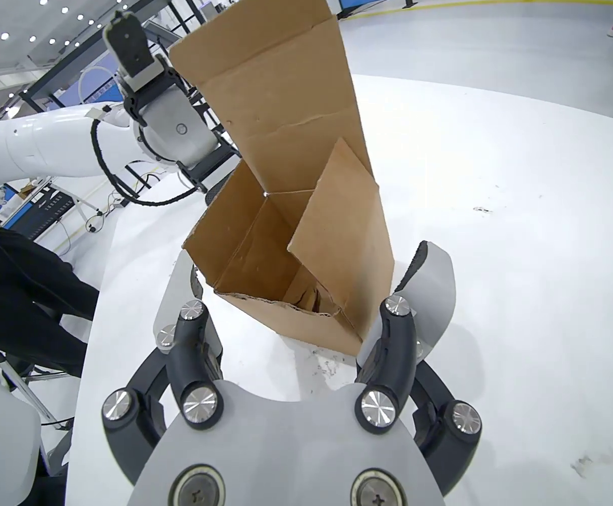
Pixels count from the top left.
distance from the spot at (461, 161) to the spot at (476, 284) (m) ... 0.126
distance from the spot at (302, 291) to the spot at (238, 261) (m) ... 0.065
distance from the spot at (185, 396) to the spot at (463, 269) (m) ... 0.179
